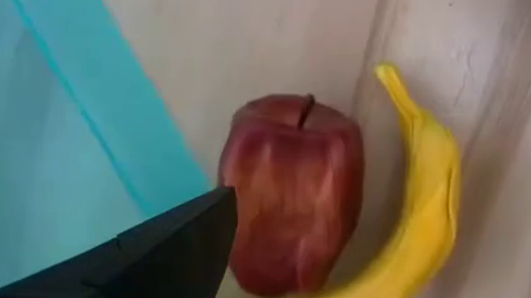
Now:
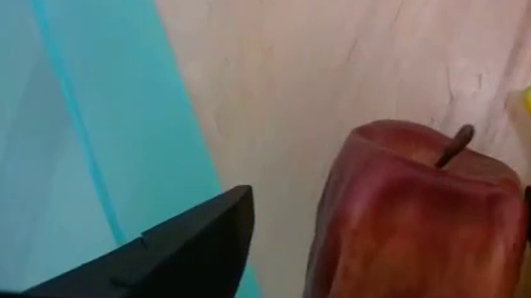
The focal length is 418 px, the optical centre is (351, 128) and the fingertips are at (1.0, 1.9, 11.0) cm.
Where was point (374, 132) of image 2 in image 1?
[258, 105]
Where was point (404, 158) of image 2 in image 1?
[272, 121]
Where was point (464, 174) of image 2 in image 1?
[310, 128]
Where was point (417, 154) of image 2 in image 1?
[286, 117]
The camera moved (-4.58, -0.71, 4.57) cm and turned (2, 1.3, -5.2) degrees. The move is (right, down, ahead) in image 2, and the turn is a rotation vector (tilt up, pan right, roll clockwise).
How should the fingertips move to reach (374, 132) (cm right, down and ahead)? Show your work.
In image 1: (258, 105)
Lens distortion: small
Corrected for the turn = (258, 105) rotated by (-2, -1.3, 5.2) degrees = (250, 111)
Shift in x = 250 - 374 = -124 px
Pixels from centre = 250 - 351 = -101 px
Depth = (focal length × move right - pixels from centre × move ahead) / shift = (418 × (-4.58) - (-101) × 4.57) / (-124) = (-1914.44 - (-461.57)) / (-124) = -1452.87 / (-124) = 11.7 cm
Right of the camera = (x - centre x) × depth / focal length = (374 - 351) × 11.7 / 418 = 0.6 cm
Down from the camera = (y - centre y) × depth / focal length = (132 - 128) × 11.7 / 418 = 0.1 cm
Offset = (right, down, depth) - fingertips = (0.6, 0.1, 11.7) - (1.0, 1.9, 11.0) = (-0.4, -1.8, 0.7) cm
Between the fingers? maybe
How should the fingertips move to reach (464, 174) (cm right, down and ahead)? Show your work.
In image 1: (310, 128)
Lens distortion: small
Corrected for the turn = (310, 128) rotated by (-2, -1.3, 5.2) degrees = (300, 138)
Shift in x = 300 - 464 = -164 px
Pixels from centre = 300 - 351 = -51 px
Depth = (focal length × move right - pixels from centre × move ahead) / shift = (418 × (-4.58) - (-51) × 4.57) / (-164) = (-1914.44 - (-233.07)) / (-164) = -1681.37 / (-164) = 10.3 cm
Right of the camera = (x - centre x) × depth / focal length = (464 - 351) × 10.3 / 418 = 2.8 cm
Down from the camera = (y - centre y) × depth / focal length = (174 - 128) × 10.3 / 418 = 1.1 cm
Offset = (right, down, depth) - fingertips = (2.8, 1.1, 10.3) - (1.0, 1.9, 11.0) = (1.8, -0.8, -0.7) cm
Between the fingers? yes
